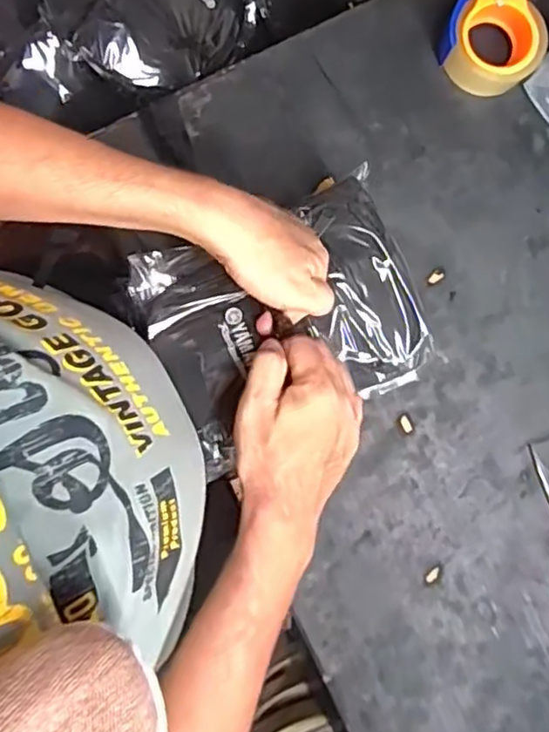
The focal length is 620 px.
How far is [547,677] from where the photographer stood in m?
0.680

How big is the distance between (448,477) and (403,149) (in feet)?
1.120

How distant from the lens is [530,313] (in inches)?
25.36

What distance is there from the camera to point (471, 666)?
26.66 inches

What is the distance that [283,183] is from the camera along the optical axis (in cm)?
64.1

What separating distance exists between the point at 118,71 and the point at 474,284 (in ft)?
1.598

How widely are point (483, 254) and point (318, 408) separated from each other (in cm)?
31.1

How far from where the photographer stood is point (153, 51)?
69.1 centimetres

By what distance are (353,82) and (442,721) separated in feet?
2.087

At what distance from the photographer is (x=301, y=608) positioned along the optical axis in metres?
0.678

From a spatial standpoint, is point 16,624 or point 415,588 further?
point 415,588

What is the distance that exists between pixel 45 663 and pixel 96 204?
248 millimetres

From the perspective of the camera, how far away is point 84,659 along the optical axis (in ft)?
0.834

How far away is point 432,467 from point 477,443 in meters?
0.053

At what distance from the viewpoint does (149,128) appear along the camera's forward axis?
0.632m

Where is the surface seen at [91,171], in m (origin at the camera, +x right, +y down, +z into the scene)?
(-0.113, -0.126, 0.373)

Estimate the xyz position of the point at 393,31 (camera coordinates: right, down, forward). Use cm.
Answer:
(13.1, -36.8, 60.5)

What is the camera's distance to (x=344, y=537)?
0.672m

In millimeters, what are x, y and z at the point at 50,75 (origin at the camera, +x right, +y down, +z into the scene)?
(-269, -357, 695)
